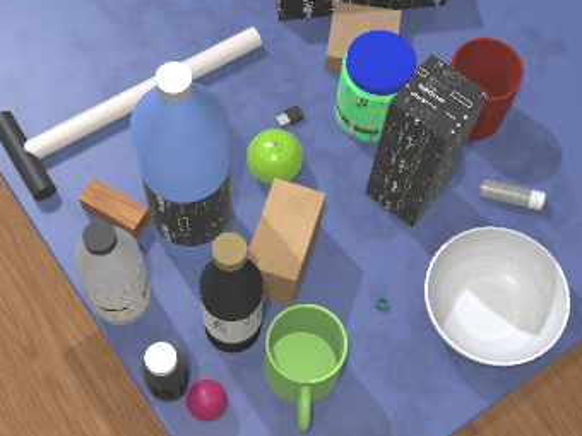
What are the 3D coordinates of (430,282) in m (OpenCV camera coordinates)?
(0.148, 0.069, 1.038)

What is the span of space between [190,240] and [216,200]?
0.080 m

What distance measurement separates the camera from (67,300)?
192.9 centimetres

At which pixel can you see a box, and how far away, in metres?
[286,238], 0.993 metres

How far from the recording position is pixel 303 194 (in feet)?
3.325

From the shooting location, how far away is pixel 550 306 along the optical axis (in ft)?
3.420

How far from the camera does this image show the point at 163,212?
0.967 meters

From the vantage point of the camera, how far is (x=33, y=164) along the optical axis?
108.1 cm

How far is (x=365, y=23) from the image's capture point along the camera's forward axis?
1.164 metres

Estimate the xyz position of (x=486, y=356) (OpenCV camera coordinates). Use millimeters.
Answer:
(206, 146, 1024)

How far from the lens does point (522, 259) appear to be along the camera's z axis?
3.488 ft

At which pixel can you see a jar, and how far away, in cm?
(372,81), 103.3 cm

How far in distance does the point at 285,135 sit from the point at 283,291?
0.582 feet

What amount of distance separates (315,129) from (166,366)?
0.360 meters

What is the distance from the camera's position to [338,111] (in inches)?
44.29

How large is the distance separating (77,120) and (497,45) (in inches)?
18.83
